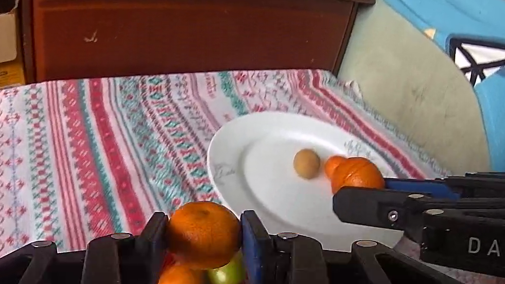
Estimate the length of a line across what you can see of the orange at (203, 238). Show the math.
Actual span ≈ 2.8 cm
Endpoints: (203, 201), (203, 269)
Apparent span = 269 - 201 = 68 px
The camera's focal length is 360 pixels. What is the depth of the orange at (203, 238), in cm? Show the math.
Distance from the camera = focal length · actual span / apparent span = 360 · 2.8 / 68 = 14.8 cm
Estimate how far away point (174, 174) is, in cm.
31.7
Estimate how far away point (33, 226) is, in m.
0.25
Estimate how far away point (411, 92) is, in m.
0.44
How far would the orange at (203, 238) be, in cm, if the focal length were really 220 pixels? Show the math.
Distance from the camera = focal length · actual span / apparent span = 220 · 2.8 / 68 = 9.1 cm
